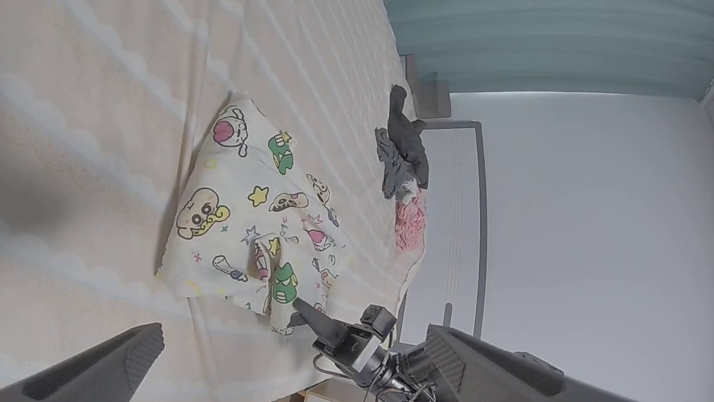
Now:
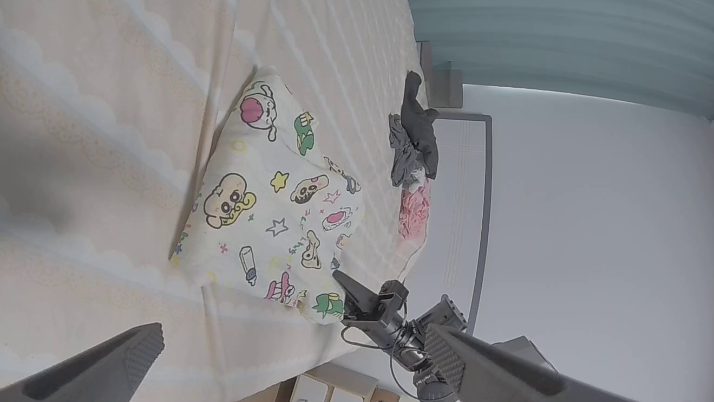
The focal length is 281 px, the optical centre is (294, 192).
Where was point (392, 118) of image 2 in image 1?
[379, 132]
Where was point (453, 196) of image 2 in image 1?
[449, 205]
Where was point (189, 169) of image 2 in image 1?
[169, 191]
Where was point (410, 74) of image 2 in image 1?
[394, 88]
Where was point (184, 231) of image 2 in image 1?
[165, 246]
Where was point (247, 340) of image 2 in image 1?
[239, 355]
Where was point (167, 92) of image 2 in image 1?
[147, 122]
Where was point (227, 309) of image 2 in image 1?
[216, 323]
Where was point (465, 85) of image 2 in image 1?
[453, 94]
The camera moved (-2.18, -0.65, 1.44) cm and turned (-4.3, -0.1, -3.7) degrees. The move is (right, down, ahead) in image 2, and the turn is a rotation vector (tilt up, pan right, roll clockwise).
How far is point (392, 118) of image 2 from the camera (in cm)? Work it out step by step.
Same point in image 1: (379, 132)
Lens distortion: small
Corrected for the turn = (379, 132) rotated by (4.3, 0.1, 3.7) degrees = (386, 115)
Disparity in x = 386 − 392 = -6 px, too small to triangulate
Estimated depth ≈ 82.5 cm
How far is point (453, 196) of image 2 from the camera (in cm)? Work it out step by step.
Same point in image 1: (449, 205)
Lens distortion: too large to triangulate
Estimated depth ≈ 151.5 cm
